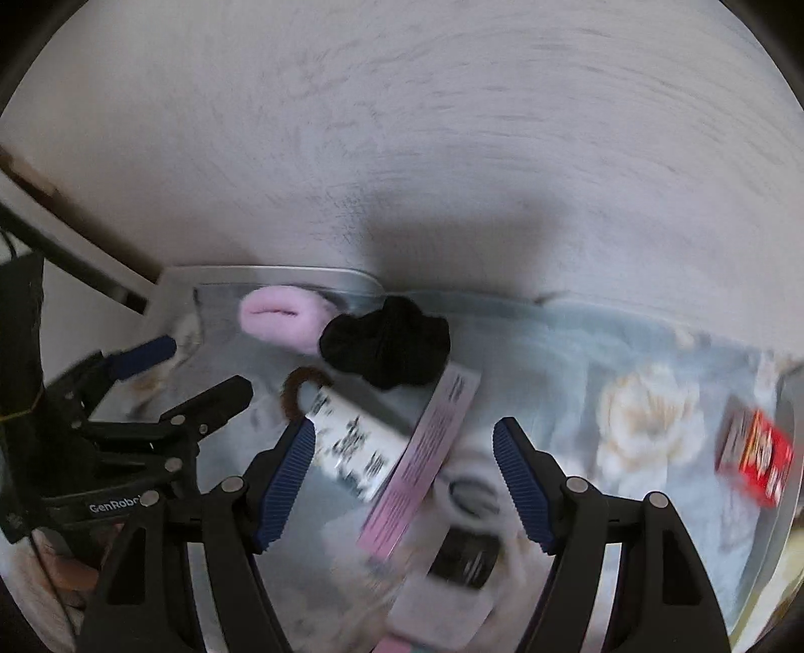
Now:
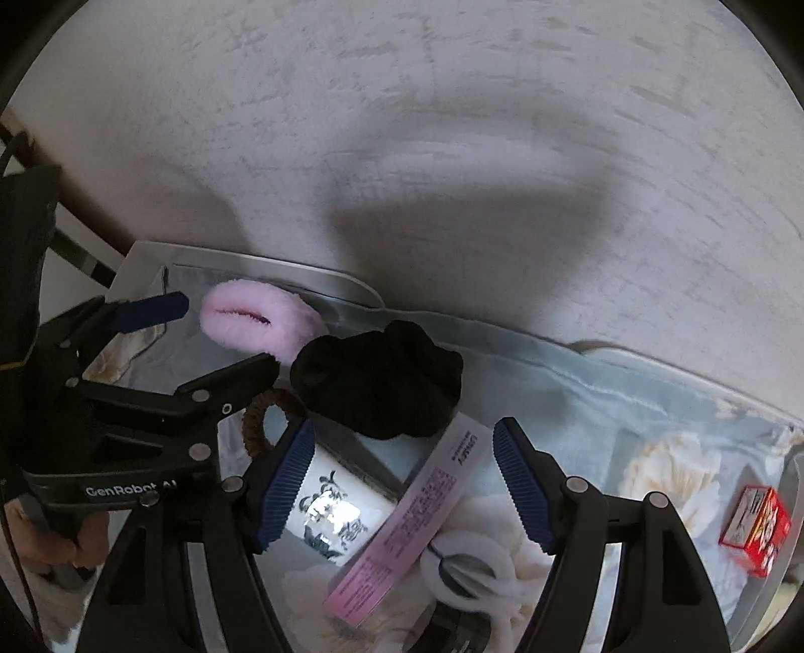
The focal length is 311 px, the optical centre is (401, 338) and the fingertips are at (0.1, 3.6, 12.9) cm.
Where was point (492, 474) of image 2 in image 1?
[482, 410]
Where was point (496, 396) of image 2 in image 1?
[479, 346]
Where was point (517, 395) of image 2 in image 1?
[496, 343]
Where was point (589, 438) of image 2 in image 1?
[561, 374]
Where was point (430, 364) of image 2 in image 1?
[424, 330]
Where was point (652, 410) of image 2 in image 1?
[617, 345]
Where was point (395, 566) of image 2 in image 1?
[413, 496]
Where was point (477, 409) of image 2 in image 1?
[464, 358]
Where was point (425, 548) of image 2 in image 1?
[436, 476]
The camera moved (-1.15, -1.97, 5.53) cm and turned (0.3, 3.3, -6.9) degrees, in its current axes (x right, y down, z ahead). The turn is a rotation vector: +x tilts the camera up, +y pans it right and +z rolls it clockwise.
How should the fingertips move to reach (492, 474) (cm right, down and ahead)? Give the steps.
Same point in image 1: (482, 410)
Lens distortion: too large to triangulate
Estimated depth ≈ 15.6 cm
Right of the camera ≈ 5.1 cm
Down from the camera ≈ 7.6 cm
From the fingertips = (right, down, depth) - fingertips = (5.1, 7.6, 15.6) - (0.1, 3.6, 12.9) = (5.0, 4.0, 2.7) cm
Between the fingers? no
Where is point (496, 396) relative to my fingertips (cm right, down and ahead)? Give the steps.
Same point in image 1: (479, 346)
Lens distortion: too large to triangulate
Estimated depth ≈ 16.8 cm
Right of the camera ≈ 5.4 cm
Down from the camera ≈ 3.3 cm
From the fingertips = (right, down, depth) - fingertips = (5.4, 3.3, 16.8) - (0.1, 3.6, 12.9) = (5.3, -0.3, 3.9) cm
Between the fingers? no
